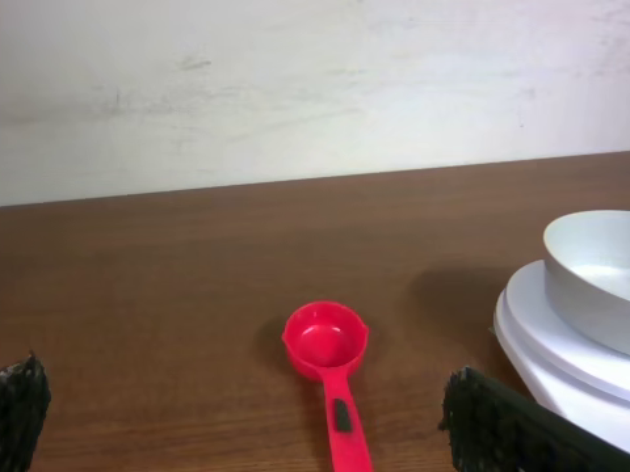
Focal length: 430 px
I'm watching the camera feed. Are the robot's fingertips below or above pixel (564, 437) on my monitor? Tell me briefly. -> The robot's fingertips appear above pixel (564, 437) in the frame.
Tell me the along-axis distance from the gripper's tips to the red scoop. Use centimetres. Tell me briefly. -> About 18.7 cm along the axis.
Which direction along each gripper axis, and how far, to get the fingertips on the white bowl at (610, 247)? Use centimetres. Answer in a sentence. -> The gripper should go 26.3 cm to the right, 7.1 cm down and 20.5 cm forward.
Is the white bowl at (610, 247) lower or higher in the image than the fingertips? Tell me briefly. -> The white bowl at (610, 247) is higher in the image.
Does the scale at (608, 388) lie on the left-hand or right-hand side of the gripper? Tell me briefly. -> The scale? right.
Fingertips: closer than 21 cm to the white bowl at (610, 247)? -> Nope.
